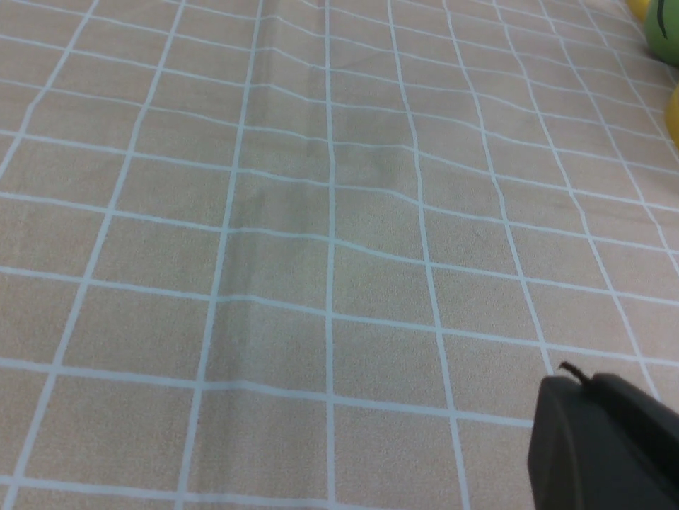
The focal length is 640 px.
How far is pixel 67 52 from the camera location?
34.2 cm

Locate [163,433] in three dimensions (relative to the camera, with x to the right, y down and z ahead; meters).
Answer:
(-0.058, 0.058, 0.208)

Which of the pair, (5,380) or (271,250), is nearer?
(5,380)

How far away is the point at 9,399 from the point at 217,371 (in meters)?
0.067

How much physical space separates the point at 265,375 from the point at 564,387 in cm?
14.2

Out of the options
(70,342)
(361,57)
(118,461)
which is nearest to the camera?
(118,461)

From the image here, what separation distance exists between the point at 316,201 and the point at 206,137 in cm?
6.6

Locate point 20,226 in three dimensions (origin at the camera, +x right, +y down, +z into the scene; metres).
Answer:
(-0.126, -0.011, 0.252)

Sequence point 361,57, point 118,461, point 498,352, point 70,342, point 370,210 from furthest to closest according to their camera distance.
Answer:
1. point 361,57
2. point 370,210
3. point 498,352
4. point 70,342
5. point 118,461

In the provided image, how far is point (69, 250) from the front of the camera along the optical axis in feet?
0.819

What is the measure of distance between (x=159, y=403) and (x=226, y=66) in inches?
8.75

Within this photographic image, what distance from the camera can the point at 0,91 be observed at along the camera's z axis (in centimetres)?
30.5

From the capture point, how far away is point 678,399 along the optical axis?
0.907 feet

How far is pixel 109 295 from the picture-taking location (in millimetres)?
240

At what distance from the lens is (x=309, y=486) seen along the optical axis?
0.681 feet

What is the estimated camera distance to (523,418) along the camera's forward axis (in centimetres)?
24.9

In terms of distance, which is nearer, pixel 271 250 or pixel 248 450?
pixel 248 450

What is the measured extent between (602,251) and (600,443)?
0.881 feet

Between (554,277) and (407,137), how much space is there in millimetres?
114

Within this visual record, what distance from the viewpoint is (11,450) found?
19.2 cm

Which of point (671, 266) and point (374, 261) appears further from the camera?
point (671, 266)

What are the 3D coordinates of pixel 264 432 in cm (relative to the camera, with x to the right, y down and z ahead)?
(-2.5, 6.0, 21.7)

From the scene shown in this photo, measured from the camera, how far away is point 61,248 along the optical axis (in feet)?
0.818
